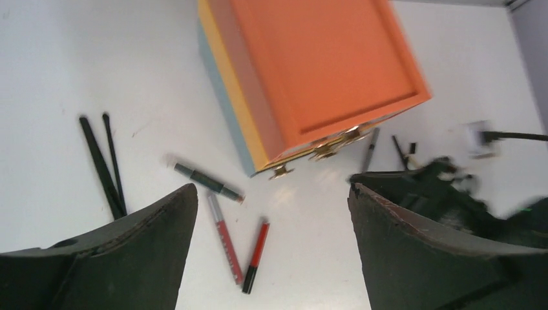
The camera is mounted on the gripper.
- I want to know how far the point at (120, 241) is from the camera. Give it in centimetres.
- 7.7 cm.
- closer one? the point at (19, 94) / the point at (477, 224)
- The point at (477, 224).
- The point at (334, 180) is how far from the camera? Give it in centimetres.
- 46.9 cm.
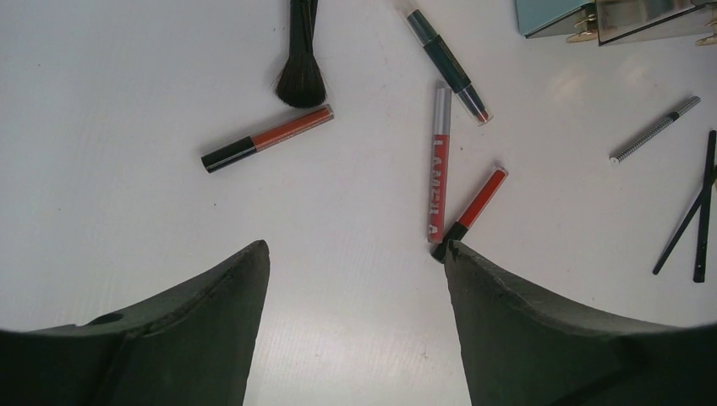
- I want to know how far the point at (51, 102) is from the camera. Give it in centimetres.
- 24.2 cm.
- closer one? the point at (334, 358) / the point at (484, 326)
- The point at (484, 326).
- The point at (236, 355) is how far from the camera? Give it in centimetres.
- 10.9 cm.
